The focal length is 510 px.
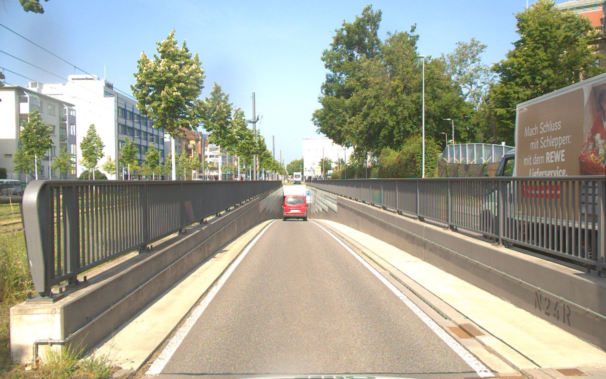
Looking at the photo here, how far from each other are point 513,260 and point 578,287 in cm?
154

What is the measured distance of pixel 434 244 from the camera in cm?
1065

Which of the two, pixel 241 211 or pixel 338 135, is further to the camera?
pixel 338 135

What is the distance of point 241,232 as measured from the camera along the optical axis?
63.8 feet

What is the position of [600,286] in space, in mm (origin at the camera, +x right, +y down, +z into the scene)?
(2856, 932, 4976)

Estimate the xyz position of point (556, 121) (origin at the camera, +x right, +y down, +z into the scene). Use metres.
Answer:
(4.34, -1.07, 8.88)

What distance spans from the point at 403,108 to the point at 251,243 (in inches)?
1914

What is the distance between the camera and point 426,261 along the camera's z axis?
11.0 m

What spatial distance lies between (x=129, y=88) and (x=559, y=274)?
1282 centimetres

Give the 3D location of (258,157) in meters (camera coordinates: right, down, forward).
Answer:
(-5.50, -3.05, 55.91)

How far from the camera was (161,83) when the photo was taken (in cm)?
1516

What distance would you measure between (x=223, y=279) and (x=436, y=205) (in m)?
5.02

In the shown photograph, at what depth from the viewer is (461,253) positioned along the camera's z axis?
8.99 m

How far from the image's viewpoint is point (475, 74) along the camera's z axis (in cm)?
5374

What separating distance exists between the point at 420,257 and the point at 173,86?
895cm

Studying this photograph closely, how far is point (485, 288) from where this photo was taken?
777 cm

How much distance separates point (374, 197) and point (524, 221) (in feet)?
41.0

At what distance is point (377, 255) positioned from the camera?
1228 cm

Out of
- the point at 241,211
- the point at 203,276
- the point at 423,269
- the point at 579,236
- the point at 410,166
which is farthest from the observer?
the point at 410,166

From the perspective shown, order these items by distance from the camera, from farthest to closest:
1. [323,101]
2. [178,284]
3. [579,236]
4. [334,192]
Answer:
1. [323,101]
2. [334,192]
3. [178,284]
4. [579,236]

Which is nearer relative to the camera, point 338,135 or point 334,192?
point 334,192

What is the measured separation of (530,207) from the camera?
6895 mm

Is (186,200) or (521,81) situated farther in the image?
(521,81)
